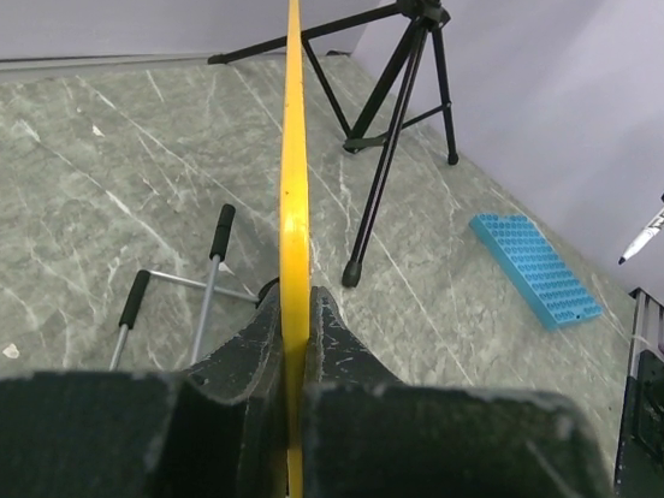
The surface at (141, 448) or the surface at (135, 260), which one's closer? The surface at (141, 448).
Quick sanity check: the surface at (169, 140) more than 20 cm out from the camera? Yes.
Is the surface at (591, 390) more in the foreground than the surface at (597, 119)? Yes.
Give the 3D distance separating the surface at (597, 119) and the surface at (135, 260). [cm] 74.9 cm.
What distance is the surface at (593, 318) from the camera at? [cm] 69.5 cm.
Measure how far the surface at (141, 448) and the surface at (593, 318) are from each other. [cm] 77.8 cm.
